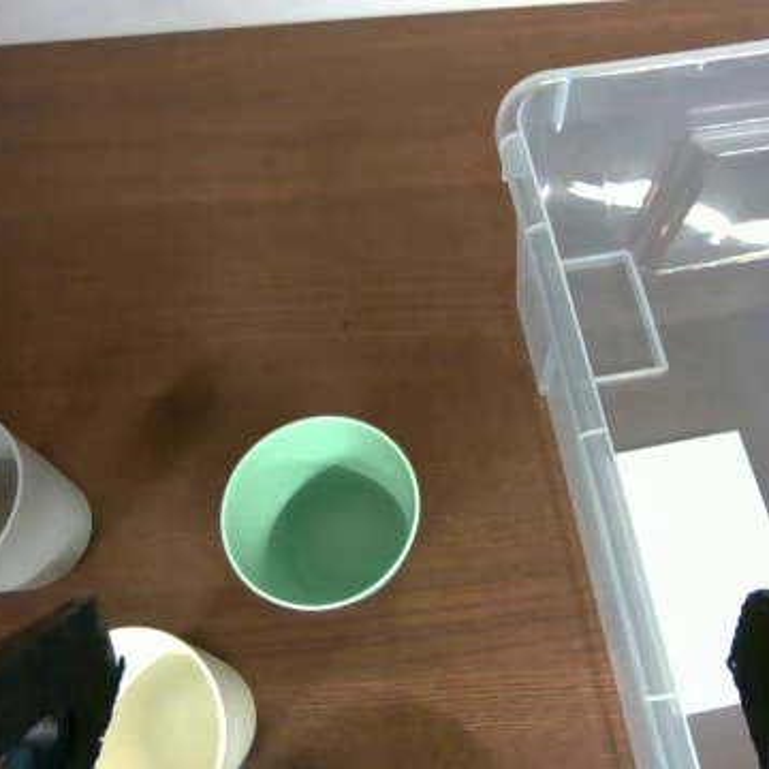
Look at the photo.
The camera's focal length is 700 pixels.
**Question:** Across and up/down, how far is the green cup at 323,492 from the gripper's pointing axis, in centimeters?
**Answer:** left: 5.4, down: 12.9

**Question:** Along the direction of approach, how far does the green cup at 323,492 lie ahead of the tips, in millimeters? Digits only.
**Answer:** 219

